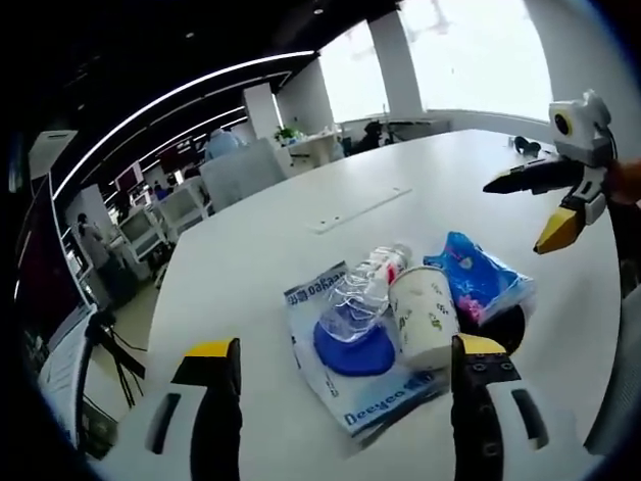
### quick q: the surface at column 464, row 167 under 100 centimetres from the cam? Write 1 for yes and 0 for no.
1

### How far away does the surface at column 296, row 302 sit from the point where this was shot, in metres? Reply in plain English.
The camera sees the surface at column 296, row 302 at a depth of 0.286 metres.

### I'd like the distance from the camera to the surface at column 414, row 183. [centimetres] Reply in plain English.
The range from the camera to the surface at column 414, row 183 is 55.8 centimetres.

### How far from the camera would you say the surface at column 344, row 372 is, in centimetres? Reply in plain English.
The depth of the surface at column 344, row 372 is 18.4 centimetres.

